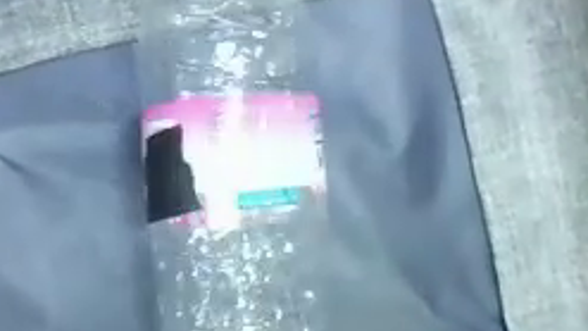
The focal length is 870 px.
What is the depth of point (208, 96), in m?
0.244
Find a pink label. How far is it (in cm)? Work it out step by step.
Position in the image: (253, 155)
Opposite edges: (229, 99), (239, 223)
Apparent size = √((239 - 229)² + (223 - 99)²) = 124 px
Actual size ≈ 3.6 cm
Depth = focal length · actual size / apparent size = 870 · 3.6 / 124 = 25.3 cm
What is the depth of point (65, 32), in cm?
26.4
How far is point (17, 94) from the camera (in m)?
0.265
